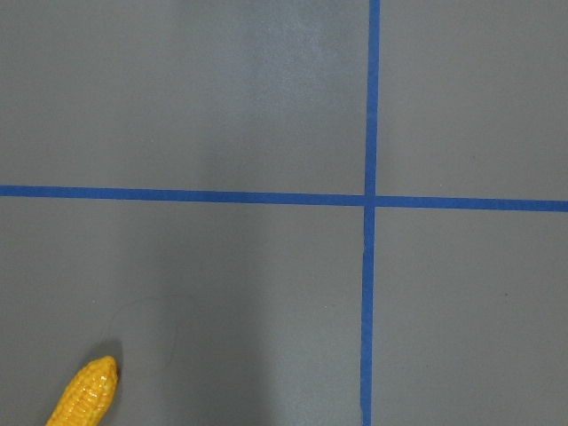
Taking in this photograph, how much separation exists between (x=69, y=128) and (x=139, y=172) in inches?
3.05

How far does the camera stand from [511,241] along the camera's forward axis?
1.200 feet

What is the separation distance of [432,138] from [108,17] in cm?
32.0

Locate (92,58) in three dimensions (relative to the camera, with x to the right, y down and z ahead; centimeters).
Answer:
(-17.7, -14.2, 37.9)

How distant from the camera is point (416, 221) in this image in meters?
0.367

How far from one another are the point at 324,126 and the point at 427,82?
0.336 feet

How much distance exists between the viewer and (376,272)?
1.198ft

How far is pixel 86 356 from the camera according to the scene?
0.362 metres

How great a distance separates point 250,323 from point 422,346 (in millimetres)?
152

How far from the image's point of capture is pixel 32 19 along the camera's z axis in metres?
0.382

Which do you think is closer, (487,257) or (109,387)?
(109,387)

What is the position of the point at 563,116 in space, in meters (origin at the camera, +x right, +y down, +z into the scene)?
(0.254, -0.087, 0.371)

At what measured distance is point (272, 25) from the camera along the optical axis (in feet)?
1.242

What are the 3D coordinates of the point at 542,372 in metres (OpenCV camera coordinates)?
(0.228, 0.142, 0.359)

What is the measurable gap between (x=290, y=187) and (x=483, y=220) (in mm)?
175

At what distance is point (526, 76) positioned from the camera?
1.225 ft

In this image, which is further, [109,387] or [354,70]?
[354,70]

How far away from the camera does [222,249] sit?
367mm

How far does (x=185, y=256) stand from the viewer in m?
0.367

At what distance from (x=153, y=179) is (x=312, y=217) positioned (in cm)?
14.9
